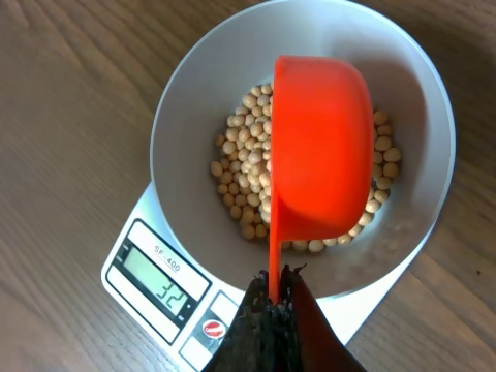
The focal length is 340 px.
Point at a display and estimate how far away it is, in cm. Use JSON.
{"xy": [138, 265], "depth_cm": 22.2}
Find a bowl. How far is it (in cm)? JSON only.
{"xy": [336, 29], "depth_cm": 13.4}
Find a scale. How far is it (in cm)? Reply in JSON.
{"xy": [182, 304], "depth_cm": 21.1}
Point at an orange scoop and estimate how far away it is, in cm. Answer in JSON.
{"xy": [322, 145], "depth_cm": 9.2}
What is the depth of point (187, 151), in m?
0.161
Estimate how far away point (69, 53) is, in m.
0.274
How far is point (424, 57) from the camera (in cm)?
11.5
